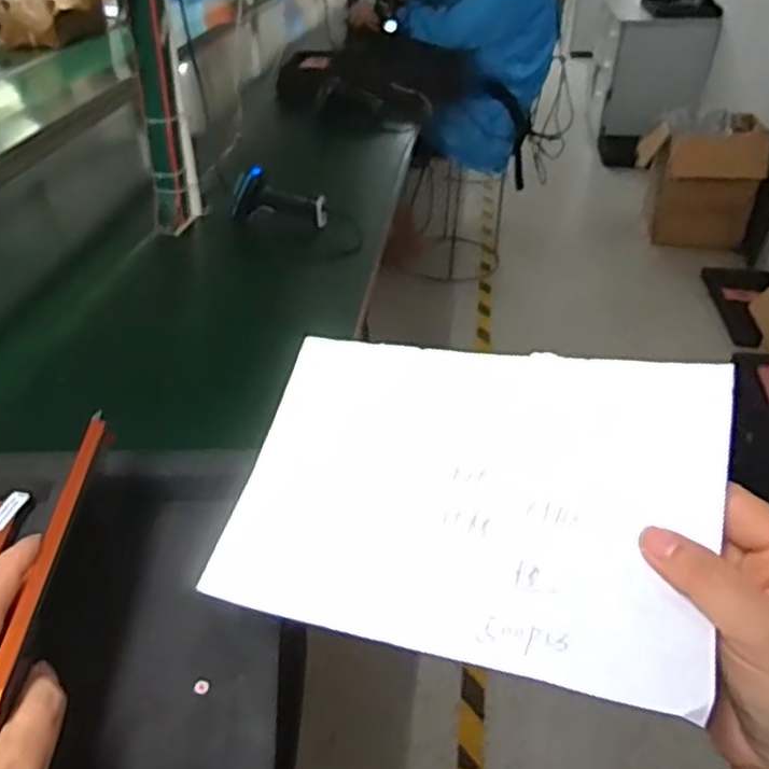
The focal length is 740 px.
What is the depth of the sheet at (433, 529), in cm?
33.4
